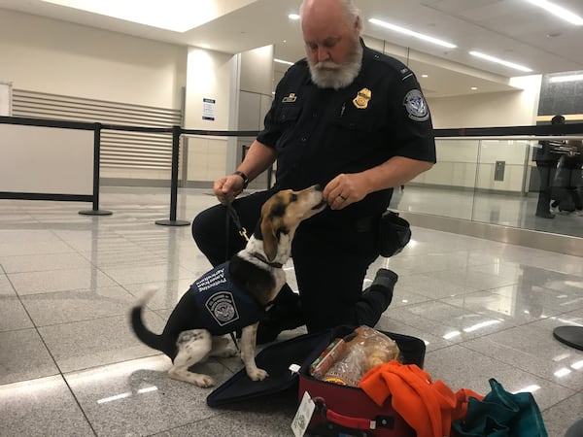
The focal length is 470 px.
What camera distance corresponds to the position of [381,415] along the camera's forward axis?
1.34m

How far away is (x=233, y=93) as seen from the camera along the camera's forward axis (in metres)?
11.7

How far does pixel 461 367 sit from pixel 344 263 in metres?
0.67

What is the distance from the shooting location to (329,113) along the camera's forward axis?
1999 millimetres

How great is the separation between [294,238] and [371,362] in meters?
0.71

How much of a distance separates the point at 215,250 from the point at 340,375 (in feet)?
2.96

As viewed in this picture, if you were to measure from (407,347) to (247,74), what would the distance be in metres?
10.9

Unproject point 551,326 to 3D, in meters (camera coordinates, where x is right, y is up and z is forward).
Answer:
(1.46, -0.61, 2.66)

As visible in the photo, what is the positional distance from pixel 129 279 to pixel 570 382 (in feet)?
8.33

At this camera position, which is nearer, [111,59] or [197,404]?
[197,404]

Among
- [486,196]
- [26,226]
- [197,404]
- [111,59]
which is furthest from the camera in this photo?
[111,59]

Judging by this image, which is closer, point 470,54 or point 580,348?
point 580,348

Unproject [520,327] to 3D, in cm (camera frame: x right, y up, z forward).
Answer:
(127, -60, 262)

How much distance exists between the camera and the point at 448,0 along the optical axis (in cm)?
809

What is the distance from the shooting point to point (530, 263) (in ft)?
14.8

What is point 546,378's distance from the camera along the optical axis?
1988 millimetres

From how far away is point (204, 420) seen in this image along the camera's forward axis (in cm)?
153

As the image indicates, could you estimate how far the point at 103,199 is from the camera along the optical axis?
784 cm

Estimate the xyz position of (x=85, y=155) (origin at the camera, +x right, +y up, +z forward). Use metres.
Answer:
(-2.63, 0.80, 6.05)

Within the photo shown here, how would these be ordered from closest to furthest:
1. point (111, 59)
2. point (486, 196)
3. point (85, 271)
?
1. point (85, 271)
2. point (486, 196)
3. point (111, 59)

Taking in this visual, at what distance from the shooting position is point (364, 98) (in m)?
1.95

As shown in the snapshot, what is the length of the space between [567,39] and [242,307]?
1141cm

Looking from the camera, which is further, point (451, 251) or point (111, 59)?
point (111, 59)
